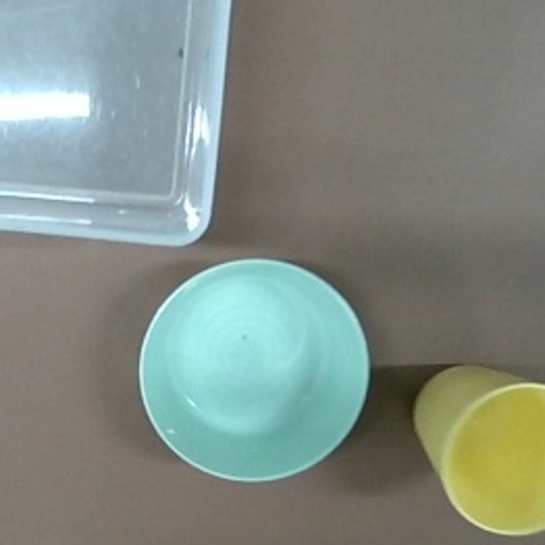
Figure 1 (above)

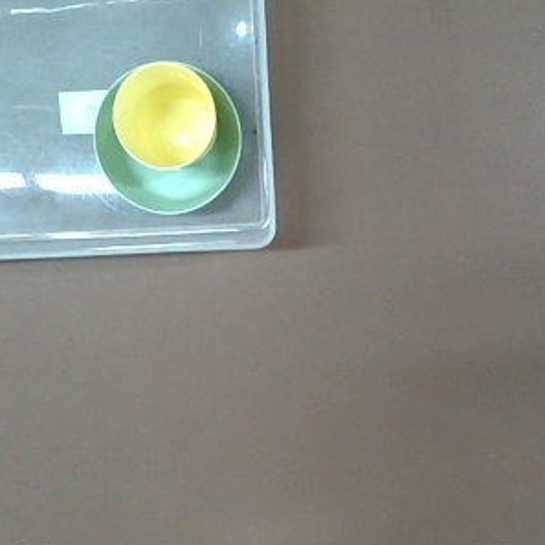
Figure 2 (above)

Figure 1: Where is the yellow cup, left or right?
Right.

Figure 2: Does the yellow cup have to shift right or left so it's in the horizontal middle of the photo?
Right.

